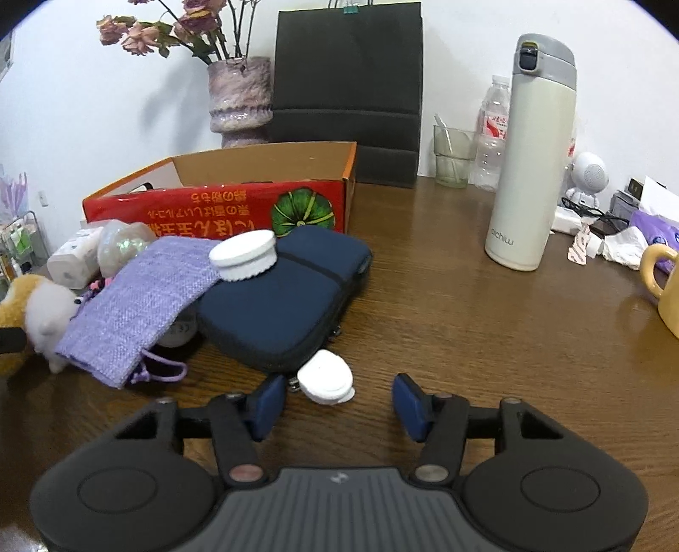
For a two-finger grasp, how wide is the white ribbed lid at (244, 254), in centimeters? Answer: approximately 4.0 cm
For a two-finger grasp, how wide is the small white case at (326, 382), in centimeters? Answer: approximately 3.0 cm
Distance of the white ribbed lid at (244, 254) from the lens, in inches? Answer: approximately 7.0 in
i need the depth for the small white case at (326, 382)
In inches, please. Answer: approximately 6.3 in
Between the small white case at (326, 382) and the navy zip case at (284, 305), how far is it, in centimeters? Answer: approximately 4.8 cm
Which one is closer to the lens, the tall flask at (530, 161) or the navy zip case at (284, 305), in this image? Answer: the navy zip case
